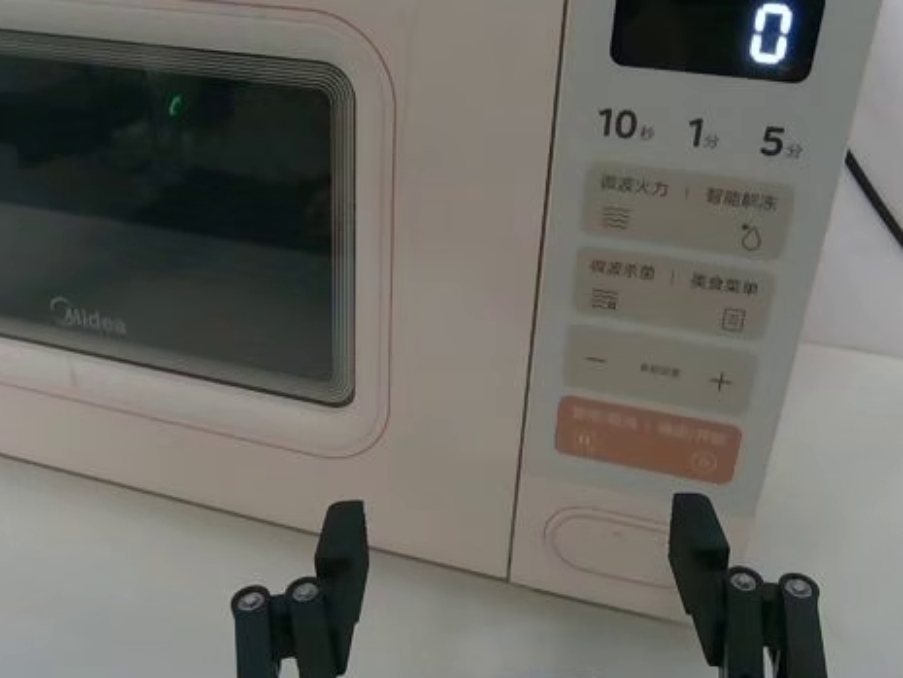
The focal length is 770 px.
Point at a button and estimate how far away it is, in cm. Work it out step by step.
Pixel: (659, 204)
Opposite edges: (584, 195), (786, 224)
Apparent span = √((786 − 584)² + (224 − 195)²) = 204 px
Real span ≈ 5.6 cm
Depth = focal length × real span / apparent span = 770 × 5.6 / 204 = 21.1 cm
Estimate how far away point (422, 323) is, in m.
0.25
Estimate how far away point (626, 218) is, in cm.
22.2
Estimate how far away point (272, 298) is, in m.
0.27
